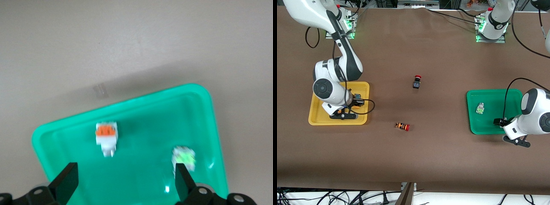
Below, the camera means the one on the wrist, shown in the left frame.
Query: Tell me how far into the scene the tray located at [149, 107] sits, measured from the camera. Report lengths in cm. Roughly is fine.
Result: Approx. 32 cm
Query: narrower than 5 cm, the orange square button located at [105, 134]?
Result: Yes
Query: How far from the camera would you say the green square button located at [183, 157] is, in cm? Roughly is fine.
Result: Approx. 31 cm
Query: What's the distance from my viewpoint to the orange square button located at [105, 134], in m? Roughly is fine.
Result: Approx. 0.30 m
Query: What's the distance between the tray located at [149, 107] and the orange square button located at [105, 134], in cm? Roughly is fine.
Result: Approx. 10 cm
